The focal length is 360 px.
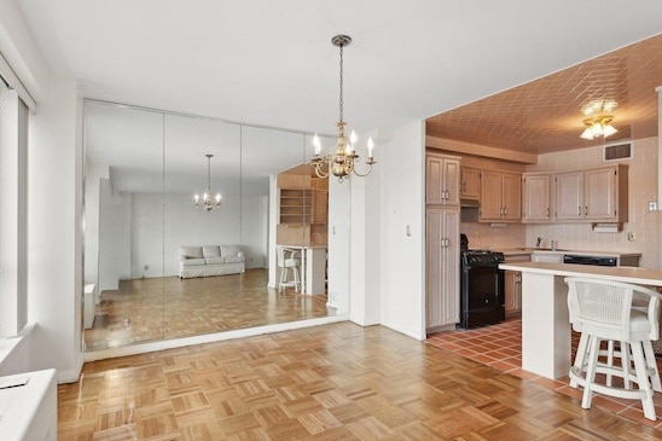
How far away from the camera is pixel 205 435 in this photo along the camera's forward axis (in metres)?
2.22

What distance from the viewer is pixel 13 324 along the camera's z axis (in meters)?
2.51

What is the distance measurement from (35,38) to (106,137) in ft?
5.41

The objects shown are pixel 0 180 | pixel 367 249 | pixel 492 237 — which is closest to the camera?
pixel 0 180

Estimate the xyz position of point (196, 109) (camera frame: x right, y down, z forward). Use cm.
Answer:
(-145, -119, 385)

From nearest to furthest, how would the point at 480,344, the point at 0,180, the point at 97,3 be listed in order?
the point at 97,3, the point at 0,180, the point at 480,344

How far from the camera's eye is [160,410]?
2.53 m

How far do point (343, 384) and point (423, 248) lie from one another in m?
1.93

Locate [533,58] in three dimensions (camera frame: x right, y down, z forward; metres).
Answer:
(1.54, -1.23, 2.77)

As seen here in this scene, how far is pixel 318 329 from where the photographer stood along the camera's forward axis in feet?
15.2

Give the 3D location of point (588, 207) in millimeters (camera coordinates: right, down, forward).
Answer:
(3725, -185, 5228)

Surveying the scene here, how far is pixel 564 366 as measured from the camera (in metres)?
3.14

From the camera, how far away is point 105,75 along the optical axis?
3016 millimetres

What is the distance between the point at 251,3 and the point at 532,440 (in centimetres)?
311

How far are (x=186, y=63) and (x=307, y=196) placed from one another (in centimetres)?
265

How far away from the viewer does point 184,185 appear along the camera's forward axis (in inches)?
163

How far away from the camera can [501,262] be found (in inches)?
195

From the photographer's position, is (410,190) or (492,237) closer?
(410,190)

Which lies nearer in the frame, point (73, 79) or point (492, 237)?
point (73, 79)

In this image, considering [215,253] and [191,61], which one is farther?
[215,253]

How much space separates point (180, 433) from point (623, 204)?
5955 millimetres

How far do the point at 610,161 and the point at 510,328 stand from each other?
2912 millimetres

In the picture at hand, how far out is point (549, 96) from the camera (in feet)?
11.5
